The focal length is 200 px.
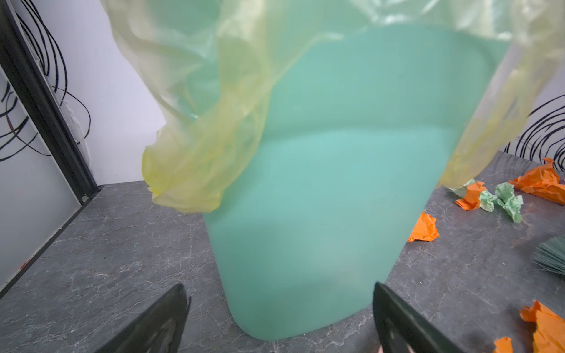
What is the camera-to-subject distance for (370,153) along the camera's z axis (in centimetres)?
9.4

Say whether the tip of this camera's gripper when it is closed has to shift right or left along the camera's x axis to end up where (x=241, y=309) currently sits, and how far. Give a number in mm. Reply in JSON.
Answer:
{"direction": "left", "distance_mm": 32}

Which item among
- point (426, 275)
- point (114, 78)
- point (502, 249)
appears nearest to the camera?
point (426, 275)

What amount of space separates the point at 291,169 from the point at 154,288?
0.254 meters

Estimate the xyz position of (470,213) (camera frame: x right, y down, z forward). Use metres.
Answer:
(0.358, 0.059, 0.370)

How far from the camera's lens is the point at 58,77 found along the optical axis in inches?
15.26

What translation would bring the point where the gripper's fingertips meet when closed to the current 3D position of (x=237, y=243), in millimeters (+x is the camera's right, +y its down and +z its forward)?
(-25, -15, 25)

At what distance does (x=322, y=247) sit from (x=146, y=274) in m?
0.249

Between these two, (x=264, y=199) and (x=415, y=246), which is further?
(x=415, y=246)

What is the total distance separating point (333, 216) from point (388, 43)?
0.080 m

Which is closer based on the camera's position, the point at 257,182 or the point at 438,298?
the point at 257,182

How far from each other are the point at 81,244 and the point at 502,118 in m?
0.475

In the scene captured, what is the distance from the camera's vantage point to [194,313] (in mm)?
217

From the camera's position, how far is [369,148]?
0.092 metres

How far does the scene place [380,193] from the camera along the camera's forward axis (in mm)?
116

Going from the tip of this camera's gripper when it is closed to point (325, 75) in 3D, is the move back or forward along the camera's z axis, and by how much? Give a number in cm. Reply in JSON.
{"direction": "back", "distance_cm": 2.7}

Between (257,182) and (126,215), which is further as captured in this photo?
(126,215)

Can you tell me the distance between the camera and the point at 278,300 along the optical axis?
15.2cm

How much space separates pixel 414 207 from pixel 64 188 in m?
0.617

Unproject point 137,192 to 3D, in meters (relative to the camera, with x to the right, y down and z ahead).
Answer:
(-0.297, 0.026, 0.409)

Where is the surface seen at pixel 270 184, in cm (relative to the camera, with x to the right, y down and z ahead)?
(-0.5, 0.2, 9.1)

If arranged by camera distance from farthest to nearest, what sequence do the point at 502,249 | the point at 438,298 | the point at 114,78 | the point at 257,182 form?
the point at 114,78 > the point at 502,249 > the point at 438,298 > the point at 257,182

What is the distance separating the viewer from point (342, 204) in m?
0.112

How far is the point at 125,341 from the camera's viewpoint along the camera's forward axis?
6.1cm

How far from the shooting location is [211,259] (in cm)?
27.7

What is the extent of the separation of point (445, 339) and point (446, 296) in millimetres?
246

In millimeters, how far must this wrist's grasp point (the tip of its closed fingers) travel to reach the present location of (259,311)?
85
